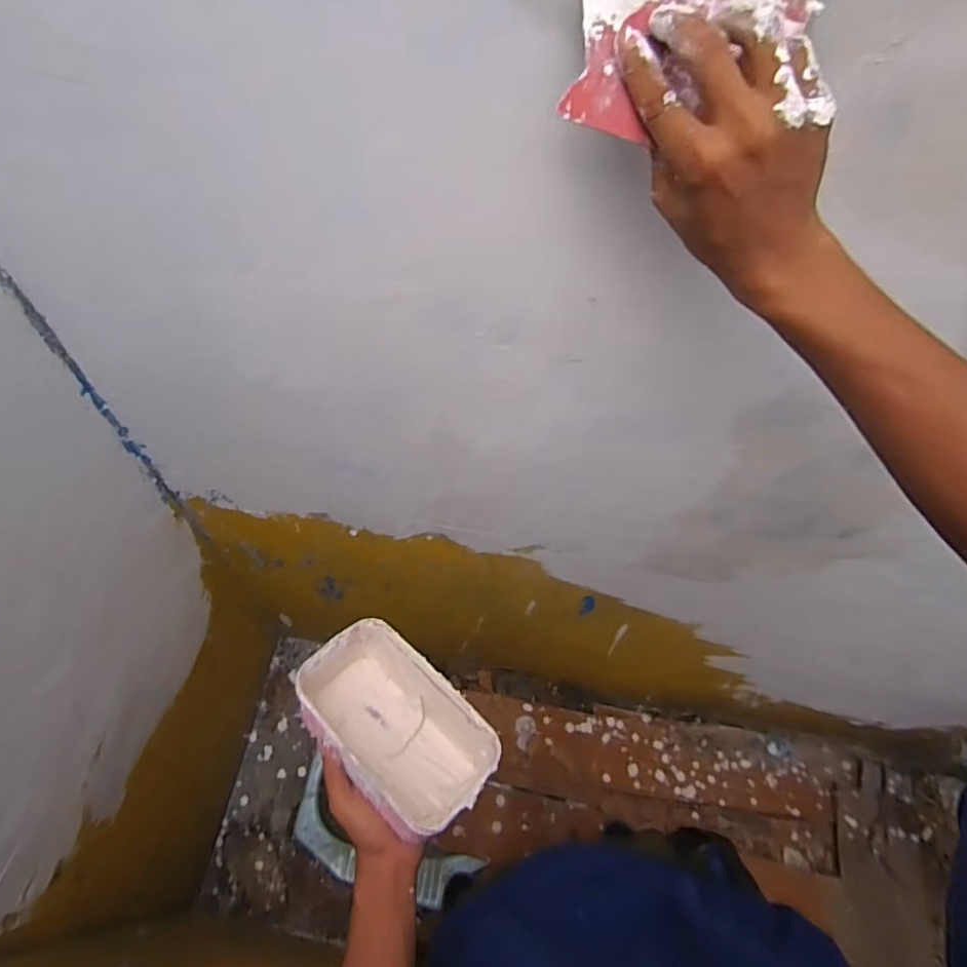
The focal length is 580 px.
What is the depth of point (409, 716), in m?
0.52
